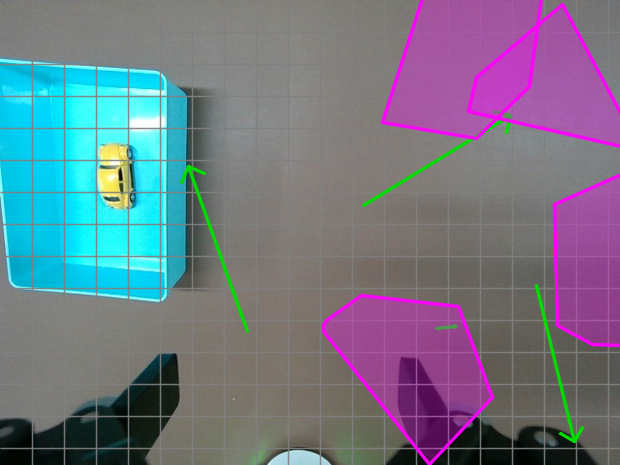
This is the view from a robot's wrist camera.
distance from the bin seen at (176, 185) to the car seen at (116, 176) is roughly 4.0 in
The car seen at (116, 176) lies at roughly 22.9 in from the camera.
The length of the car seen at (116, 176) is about 4.0 in.
